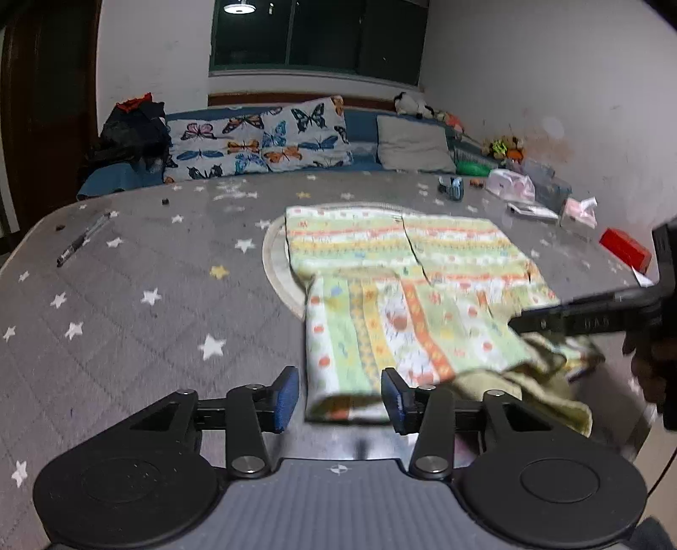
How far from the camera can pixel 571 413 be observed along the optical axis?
6.94 inches

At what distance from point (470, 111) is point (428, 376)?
2.82 m

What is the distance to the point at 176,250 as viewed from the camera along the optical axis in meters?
0.33

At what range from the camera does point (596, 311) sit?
0.17 m

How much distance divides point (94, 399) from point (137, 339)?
6.7cm

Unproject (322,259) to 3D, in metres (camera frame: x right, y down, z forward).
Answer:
(-0.020, -0.041, 0.347)

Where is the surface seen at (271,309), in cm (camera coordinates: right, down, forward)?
(-6.1, 1.1, 27.2)

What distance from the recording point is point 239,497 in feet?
0.15

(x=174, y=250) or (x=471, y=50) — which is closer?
(x=174, y=250)

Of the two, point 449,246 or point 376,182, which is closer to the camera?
point 449,246

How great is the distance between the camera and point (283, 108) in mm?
1677

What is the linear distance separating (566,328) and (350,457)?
18.6cm

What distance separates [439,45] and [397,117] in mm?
1287

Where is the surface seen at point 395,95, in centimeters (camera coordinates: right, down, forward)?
(52.1, -191.4, 250.6)

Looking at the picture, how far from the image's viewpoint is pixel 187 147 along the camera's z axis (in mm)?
1499

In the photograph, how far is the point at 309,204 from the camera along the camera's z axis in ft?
1.55

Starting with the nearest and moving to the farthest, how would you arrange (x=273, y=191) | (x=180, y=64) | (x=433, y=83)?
(x=273, y=191), (x=180, y=64), (x=433, y=83)

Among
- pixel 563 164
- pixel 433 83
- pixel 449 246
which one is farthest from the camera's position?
pixel 433 83

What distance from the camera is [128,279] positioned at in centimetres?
28.2

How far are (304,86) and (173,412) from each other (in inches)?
108.90

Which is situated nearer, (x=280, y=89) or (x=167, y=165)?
(x=167, y=165)

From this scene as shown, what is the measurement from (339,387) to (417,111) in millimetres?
2520

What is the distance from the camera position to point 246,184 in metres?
0.53
